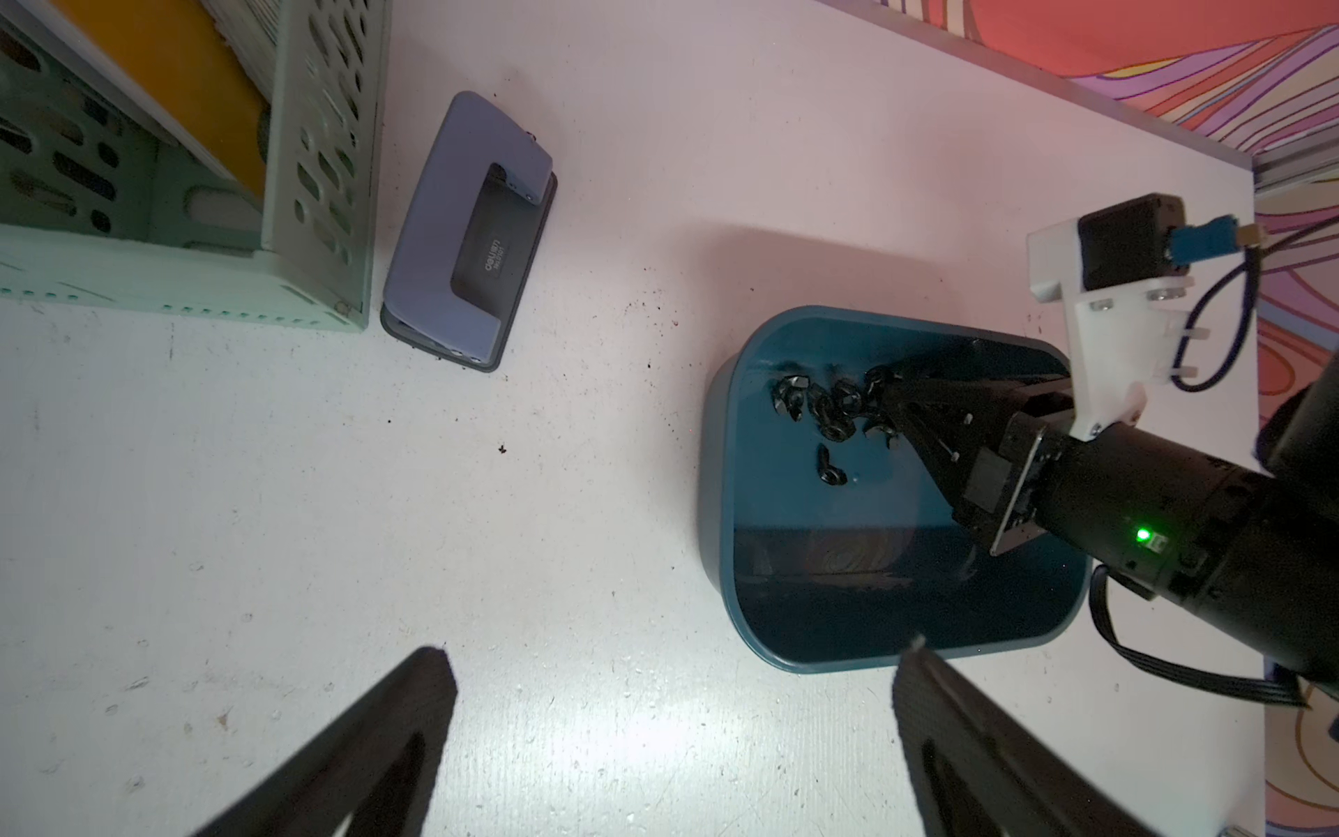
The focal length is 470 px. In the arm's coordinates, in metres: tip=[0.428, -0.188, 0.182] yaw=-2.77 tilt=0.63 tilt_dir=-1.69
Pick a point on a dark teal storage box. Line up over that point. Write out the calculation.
Dark teal storage box: at (797, 538)
Going straight down, the gripper lands at: (572, 537)
Error right in the picture: about 0.138 m
Error up in the picture: about -0.009 m
Picture right, in the arm's axes = (cos(yaw), sin(yaw)) = (cos(-2.77), sin(-2.77)) = (-0.932, -0.363)
Picture up, in the arm's axes = (-sin(yaw), cos(yaw)) = (0.363, -0.932)
Move = error right * picture right + error up * picture up = 0.138 * (-0.932, -0.363) + (-0.009) * (0.363, -0.932) = (-0.132, -0.042) m
New position = tip + move = (0.428, -0.188) + (-0.132, -0.042) = (0.296, -0.230) m
Length of the move = sqrt((-0.132)^2 + (-0.042)^2) = 0.139 m
Lined up before the move (within 0.02 m)? 0.139 >= 0.02, so no
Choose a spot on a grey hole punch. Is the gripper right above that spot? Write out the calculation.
Grey hole punch: at (509, 193)
Going straight down, the gripper lands at: (572, 537)
Error right in the picture: about -0.035 m
Error up in the picture: about 0.166 m
Picture right, in the arm's axes = (cos(yaw), sin(yaw)) = (cos(-2.77), sin(-2.77)) = (-0.932, -0.363)
Picture up, in the arm's axes = (-sin(yaw), cos(yaw)) = (0.363, -0.932)
Move = error right * picture right + error up * picture up = -0.035 * (-0.932, -0.363) + 0.166 * (0.363, -0.932) = (0.093, -0.142) m
New position = tip + move = (0.428, -0.188) + (0.093, -0.142) = (0.521, -0.330) m
Length of the move = sqrt(0.093^2 + (-0.142)^2) = 0.170 m
Lined up (within 0.02 m)? 0.170 >= 0.02, so no
